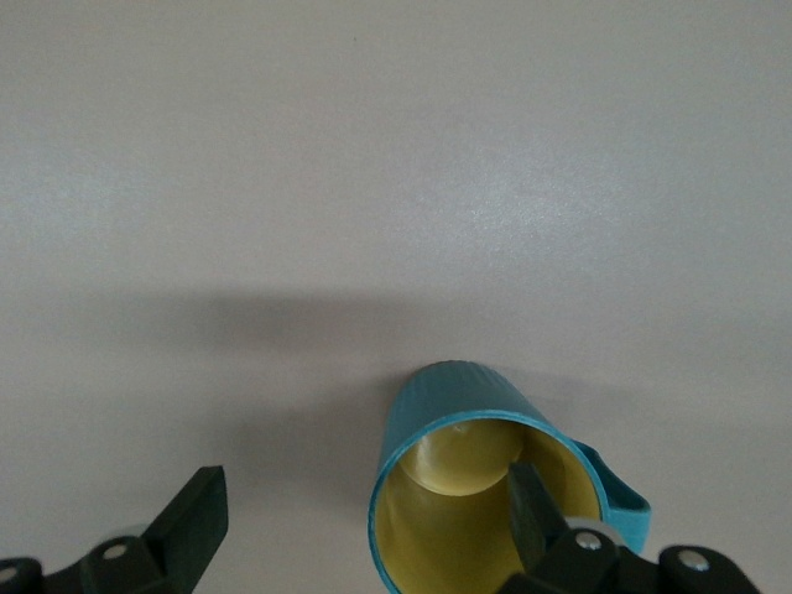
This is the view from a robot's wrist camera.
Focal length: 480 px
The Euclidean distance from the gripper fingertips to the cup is 92 mm.
